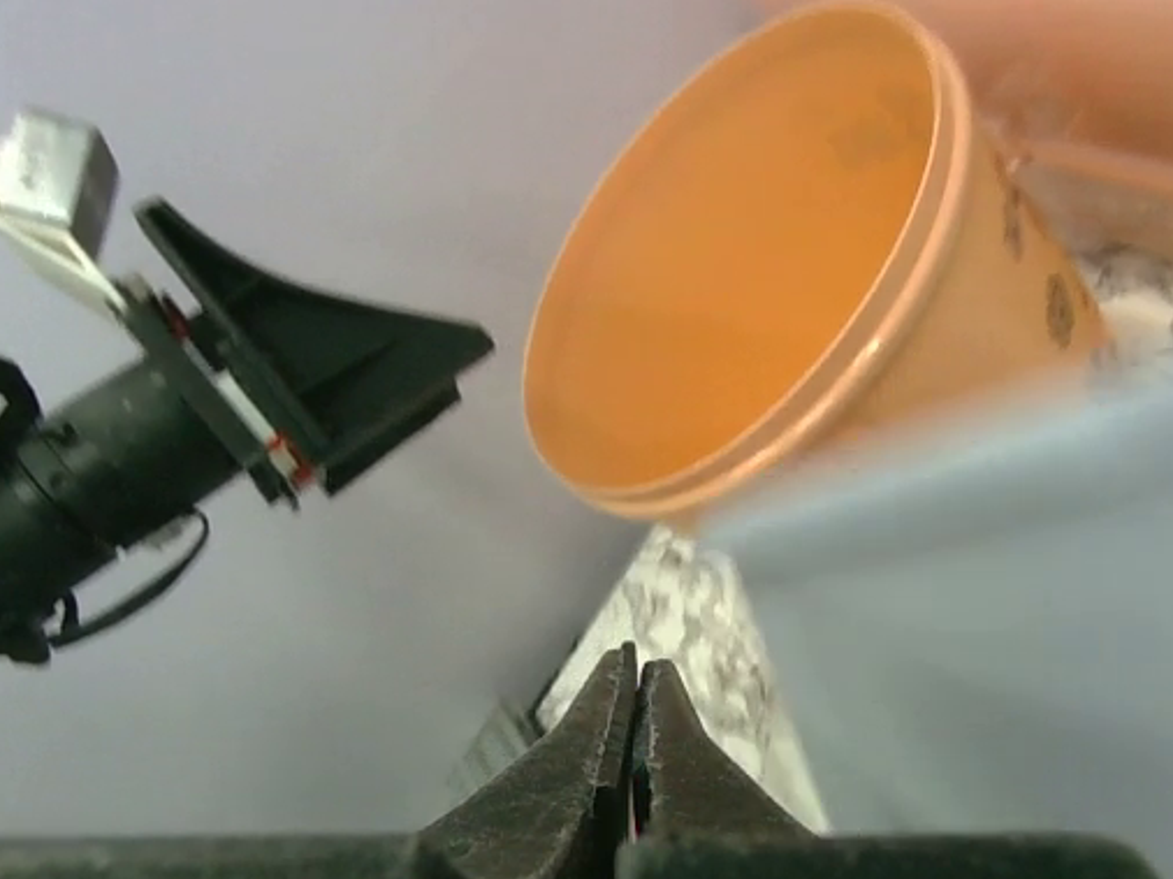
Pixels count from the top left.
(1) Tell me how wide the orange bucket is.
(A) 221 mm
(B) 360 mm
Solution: (A) 221 mm
